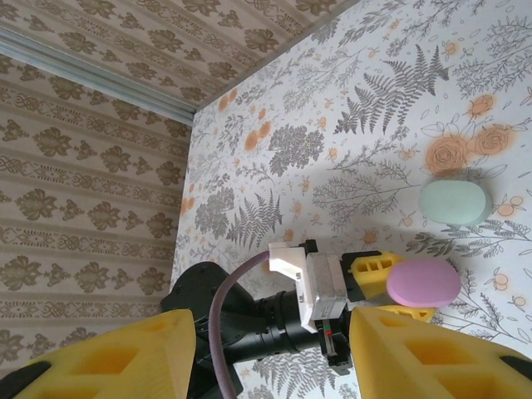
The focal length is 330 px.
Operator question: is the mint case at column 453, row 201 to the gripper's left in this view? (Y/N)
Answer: N
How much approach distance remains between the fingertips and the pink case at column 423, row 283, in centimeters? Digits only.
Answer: 14.9
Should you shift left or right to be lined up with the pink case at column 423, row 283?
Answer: right
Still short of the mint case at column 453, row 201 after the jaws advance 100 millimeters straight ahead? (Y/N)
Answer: Y
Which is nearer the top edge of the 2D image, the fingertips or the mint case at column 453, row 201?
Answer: the mint case at column 453, row 201
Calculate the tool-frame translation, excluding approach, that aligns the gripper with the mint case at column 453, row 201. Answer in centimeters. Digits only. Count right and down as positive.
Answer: [16.8, 5.4]
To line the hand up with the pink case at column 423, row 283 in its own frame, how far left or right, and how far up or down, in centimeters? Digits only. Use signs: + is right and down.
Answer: [13.3, 11.0]
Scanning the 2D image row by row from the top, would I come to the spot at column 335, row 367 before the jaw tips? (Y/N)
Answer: N
